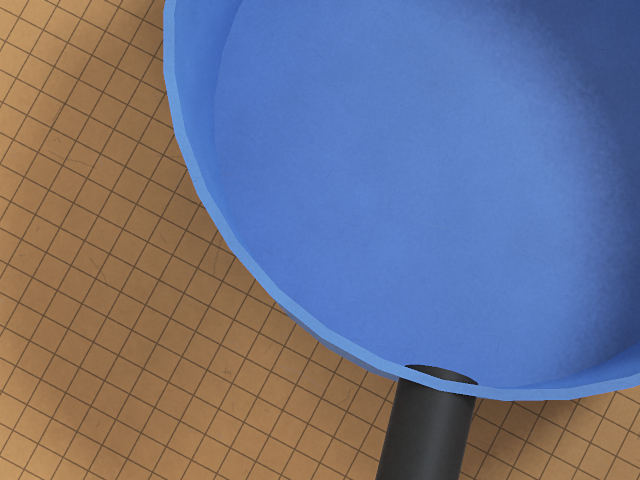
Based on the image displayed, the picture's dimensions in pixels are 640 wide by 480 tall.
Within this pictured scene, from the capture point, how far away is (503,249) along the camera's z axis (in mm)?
526

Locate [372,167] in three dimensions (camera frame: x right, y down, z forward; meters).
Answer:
(0.018, -0.025, 0.530)

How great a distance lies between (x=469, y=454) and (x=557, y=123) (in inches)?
4.66

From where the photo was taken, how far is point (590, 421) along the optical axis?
523 mm

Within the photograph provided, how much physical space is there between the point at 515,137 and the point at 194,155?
152 millimetres

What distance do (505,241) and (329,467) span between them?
9.8cm

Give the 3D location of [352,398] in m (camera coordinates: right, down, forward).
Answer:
(0.011, 0.054, 0.525)

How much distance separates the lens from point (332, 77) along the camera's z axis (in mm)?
534

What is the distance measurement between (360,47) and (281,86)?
0.101 feet

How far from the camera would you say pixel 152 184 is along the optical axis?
53.4 centimetres

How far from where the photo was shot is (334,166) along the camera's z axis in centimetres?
53.0

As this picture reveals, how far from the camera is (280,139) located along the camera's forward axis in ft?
1.743

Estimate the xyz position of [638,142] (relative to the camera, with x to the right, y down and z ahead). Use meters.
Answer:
(0.110, -0.034, 0.530)

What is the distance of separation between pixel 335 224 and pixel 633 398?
0.388 ft

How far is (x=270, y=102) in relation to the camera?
533mm

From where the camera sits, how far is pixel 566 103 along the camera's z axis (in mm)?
532

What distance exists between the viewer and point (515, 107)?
0.532 meters

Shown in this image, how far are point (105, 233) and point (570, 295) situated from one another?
162mm
